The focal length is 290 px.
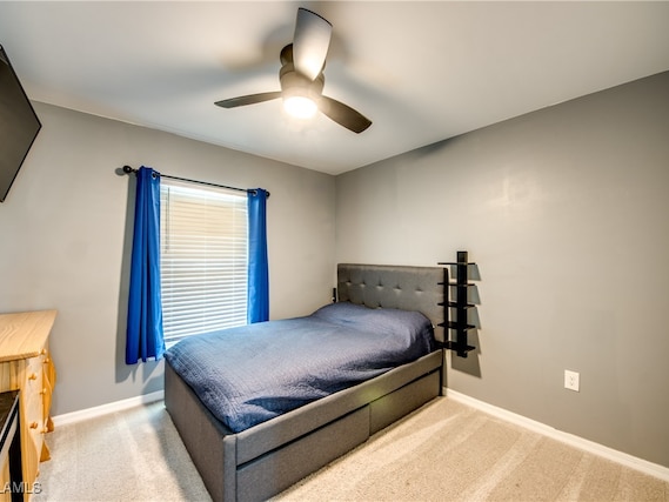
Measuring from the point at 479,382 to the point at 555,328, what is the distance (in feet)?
2.57

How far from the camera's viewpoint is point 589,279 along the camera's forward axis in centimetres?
200

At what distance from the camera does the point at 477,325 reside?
2562mm

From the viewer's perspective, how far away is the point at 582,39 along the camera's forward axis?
1516 millimetres

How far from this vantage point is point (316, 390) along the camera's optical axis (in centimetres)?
179

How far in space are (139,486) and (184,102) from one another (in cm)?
248

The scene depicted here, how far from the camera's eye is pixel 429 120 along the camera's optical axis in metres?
2.44

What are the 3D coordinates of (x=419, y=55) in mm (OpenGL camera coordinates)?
(479, 1100, -1656)

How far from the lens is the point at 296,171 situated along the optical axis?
3.63 metres

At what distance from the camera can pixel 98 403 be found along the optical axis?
93.7 inches

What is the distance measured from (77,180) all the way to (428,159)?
3.05 metres

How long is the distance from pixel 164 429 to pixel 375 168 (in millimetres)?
3183

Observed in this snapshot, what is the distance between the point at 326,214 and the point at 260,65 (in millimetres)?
2282

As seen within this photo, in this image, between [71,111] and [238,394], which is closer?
[238,394]

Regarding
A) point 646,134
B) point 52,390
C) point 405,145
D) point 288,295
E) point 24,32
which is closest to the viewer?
point 24,32

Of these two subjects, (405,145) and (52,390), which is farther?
(405,145)

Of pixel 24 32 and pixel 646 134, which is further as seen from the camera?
pixel 646 134

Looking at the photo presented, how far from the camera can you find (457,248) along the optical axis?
8.91 ft

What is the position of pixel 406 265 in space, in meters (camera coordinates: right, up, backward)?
(0.77, -0.15, -3.14)

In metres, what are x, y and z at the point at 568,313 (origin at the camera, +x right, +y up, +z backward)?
(1.67, -0.45, -2.09)

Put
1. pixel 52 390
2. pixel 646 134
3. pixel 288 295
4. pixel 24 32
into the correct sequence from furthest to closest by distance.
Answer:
1. pixel 288 295
2. pixel 52 390
3. pixel 646 134
4. pixel 24 32

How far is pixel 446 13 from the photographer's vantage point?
1369 mm

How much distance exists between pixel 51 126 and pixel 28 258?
3.24 feet
